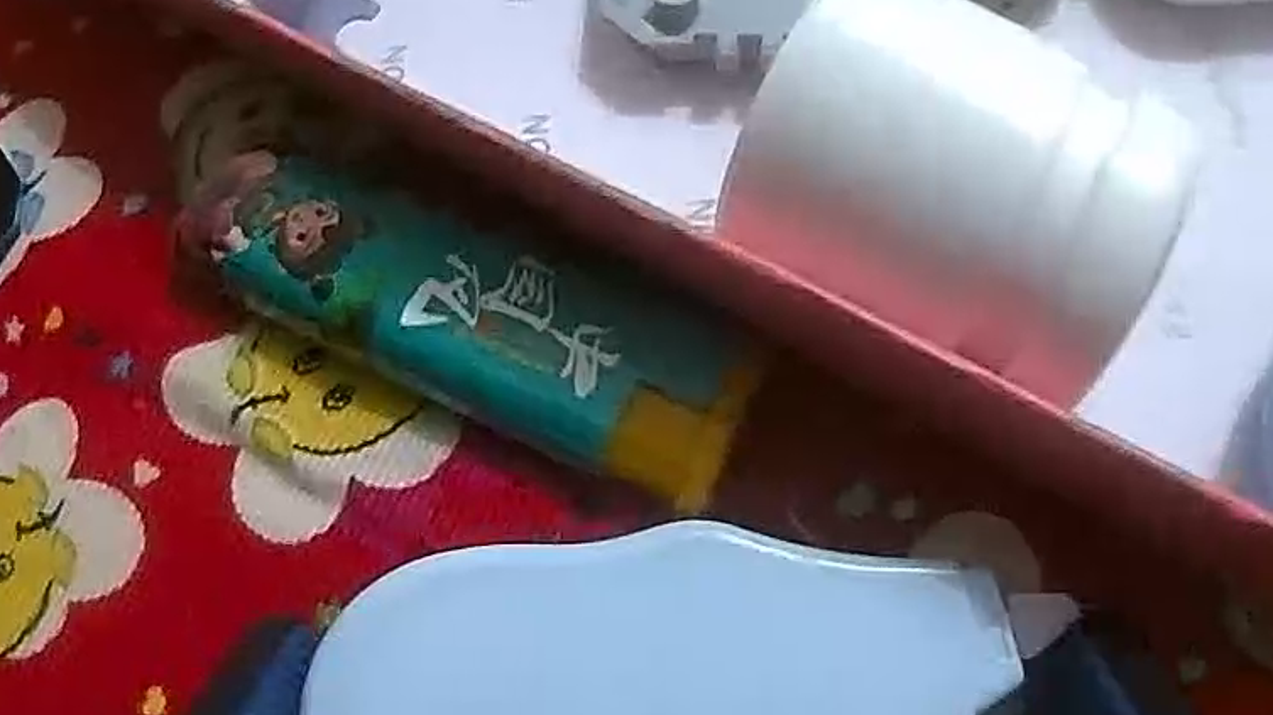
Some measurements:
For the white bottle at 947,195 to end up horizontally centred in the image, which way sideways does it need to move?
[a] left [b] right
a
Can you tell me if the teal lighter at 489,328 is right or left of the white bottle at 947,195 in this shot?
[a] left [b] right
a
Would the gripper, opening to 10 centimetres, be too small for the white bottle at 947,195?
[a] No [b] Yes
a
